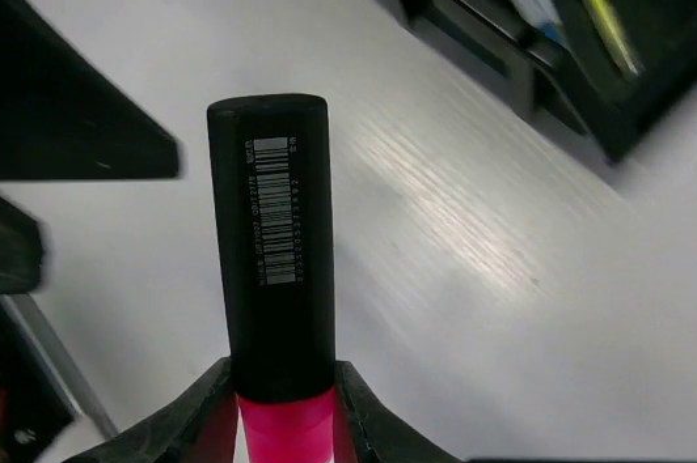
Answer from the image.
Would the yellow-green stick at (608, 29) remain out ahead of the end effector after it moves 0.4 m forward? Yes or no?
no
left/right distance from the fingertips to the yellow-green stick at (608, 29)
0.154 m right
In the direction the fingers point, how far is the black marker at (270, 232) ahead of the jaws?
roughly 0.006 m
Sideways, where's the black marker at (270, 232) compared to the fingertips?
0.002 m left
